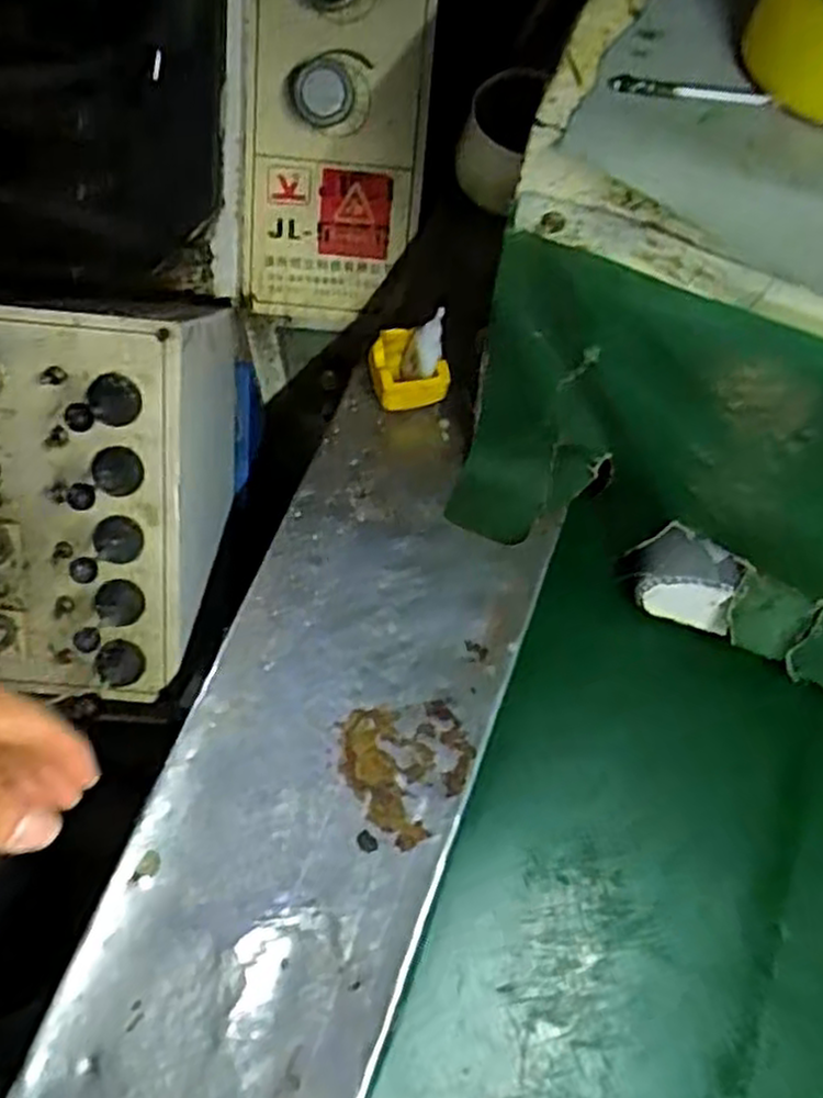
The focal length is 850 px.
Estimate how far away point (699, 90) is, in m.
0.445
